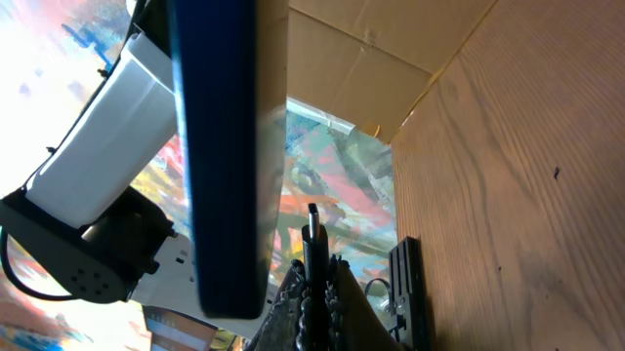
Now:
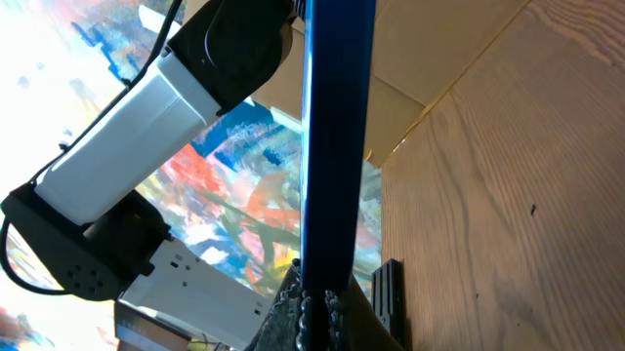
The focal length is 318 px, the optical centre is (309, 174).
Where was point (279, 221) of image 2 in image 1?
[293, 207]
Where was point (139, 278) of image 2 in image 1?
[144, 277]
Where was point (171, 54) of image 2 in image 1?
[141, 34]
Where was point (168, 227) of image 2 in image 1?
[171, 223]
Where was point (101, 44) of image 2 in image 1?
[93, 44]
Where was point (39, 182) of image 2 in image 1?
[29, 188]
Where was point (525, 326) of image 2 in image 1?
[555, 298]
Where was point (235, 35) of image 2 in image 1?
moved
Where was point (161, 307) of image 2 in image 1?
[170, 304]
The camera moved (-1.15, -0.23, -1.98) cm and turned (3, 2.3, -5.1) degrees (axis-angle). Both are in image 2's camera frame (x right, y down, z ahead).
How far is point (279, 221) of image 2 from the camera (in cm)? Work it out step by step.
In image 1: (293, 207)
Lens distortion: small
Without the rotation = (293, 207) rotated by (-3, -2.3, 5.1) degrees = (276, 222)
Disparity in x = 276 - 279 = -3 px, too small to triangulate
Depth by eye ≈ 112.4 cm
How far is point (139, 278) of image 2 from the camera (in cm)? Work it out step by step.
In image 1: (144, 277)
Lens distortion: small
Without the rotation = (144, 277) rotated by (-3, -2.3, 5.1) degrees = (115, 282)
Disparity in x = 115 - 139 = -24 px
Pixels from centre = 115 - 309 = -194 px
Depth = (focal length * move right - pixels from centre * move ahead) / disparity = (318 * (-1.15) - (-194) * (-1.98)) / (-24) = (-365.7 - 384.12) / (-24) = -749.82 / (-24) = 31.2 cm
